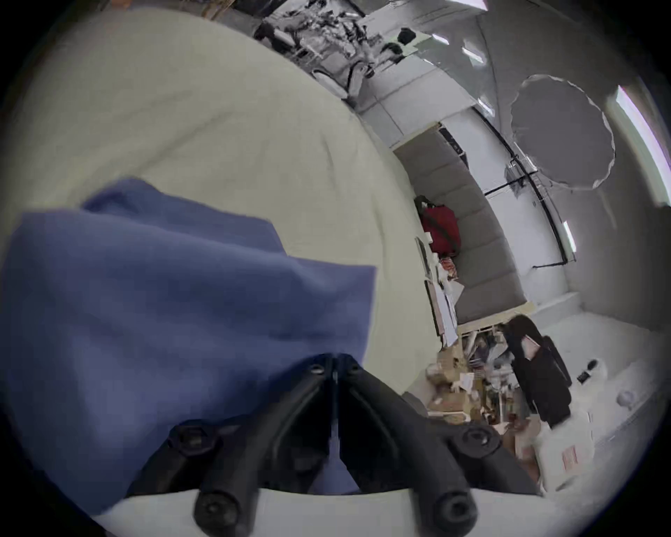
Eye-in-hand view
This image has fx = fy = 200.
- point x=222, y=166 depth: 146 millimeters
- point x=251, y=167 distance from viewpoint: 174 millimeters
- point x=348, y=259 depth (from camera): 252 millimeters
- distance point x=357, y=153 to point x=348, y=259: 381 millimeters
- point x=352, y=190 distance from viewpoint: 345 millimeters
